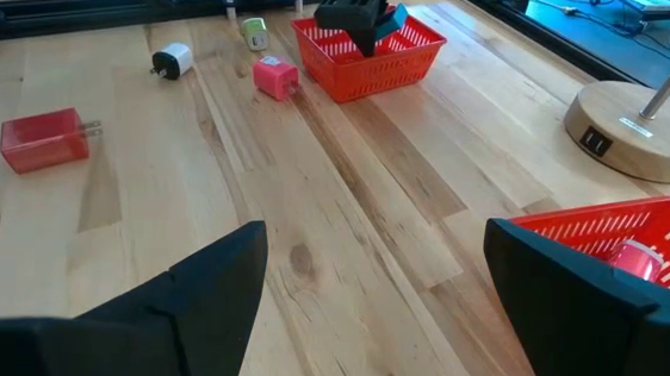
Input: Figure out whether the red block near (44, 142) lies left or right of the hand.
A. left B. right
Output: A
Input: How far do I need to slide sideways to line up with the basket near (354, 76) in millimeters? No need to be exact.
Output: 4 mm to the left.
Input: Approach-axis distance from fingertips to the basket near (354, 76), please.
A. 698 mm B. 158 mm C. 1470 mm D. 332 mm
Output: D
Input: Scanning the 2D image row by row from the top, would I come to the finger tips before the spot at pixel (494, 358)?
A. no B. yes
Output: B
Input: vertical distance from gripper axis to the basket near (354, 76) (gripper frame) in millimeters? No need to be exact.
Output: 1 mm up.
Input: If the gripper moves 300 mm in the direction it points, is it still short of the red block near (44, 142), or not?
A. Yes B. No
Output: B
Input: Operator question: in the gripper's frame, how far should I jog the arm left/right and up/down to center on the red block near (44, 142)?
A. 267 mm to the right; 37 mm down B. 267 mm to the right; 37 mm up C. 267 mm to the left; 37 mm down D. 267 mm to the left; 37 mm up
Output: C
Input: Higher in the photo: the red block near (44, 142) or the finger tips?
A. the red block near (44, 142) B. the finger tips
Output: A
